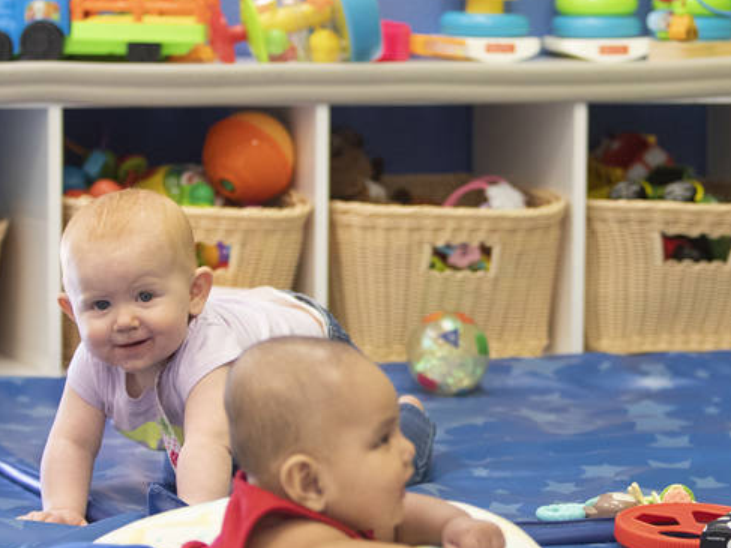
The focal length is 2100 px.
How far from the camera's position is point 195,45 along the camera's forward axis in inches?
128

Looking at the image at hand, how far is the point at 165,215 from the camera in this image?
2.13 meters

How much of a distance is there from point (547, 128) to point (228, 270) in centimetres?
61

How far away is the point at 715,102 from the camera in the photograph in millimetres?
3455

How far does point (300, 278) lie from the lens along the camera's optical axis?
10.9 feet

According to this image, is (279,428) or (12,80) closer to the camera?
(279,428)

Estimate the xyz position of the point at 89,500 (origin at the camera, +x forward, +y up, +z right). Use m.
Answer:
(2.32, -0.25, -0.30)

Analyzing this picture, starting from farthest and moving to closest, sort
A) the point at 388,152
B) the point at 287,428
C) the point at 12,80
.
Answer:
the point at 388,152
the point at 12,80
the point at 287,428

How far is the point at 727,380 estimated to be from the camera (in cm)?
307

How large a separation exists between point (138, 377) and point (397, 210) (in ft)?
3.44

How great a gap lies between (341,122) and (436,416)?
37.4 inches

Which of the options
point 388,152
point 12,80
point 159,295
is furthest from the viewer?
point 388,152

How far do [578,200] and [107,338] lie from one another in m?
1.34

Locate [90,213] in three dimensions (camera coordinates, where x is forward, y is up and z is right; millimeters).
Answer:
(2114, 60, -271)

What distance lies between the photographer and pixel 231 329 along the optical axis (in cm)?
218

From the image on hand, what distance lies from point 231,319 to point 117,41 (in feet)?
3.54

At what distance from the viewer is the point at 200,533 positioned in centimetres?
184

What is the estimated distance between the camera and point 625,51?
3.45 m

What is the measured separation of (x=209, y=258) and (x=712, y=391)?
0.77 metres

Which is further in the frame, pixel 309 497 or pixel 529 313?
pixel 529 313

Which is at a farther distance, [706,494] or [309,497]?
[706,494]

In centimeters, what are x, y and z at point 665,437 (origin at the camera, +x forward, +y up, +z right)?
(263, -21, 38)

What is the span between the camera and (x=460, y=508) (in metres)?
1.75
